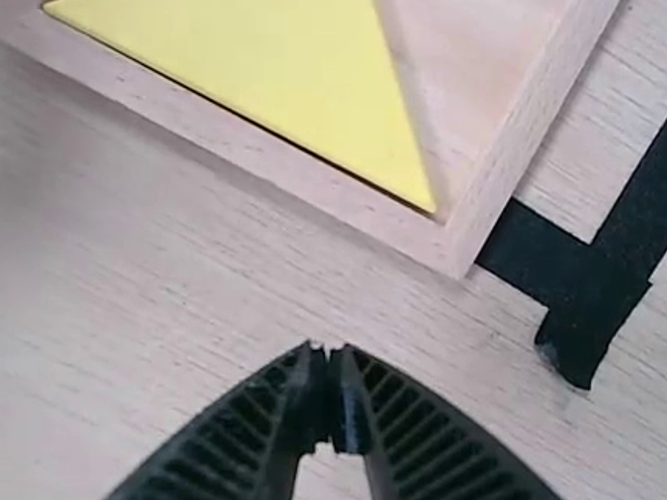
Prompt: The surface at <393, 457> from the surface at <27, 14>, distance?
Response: 13.0 cm

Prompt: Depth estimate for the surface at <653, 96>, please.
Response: 16.9 cm

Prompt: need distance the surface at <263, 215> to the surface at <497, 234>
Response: 5.8 cm

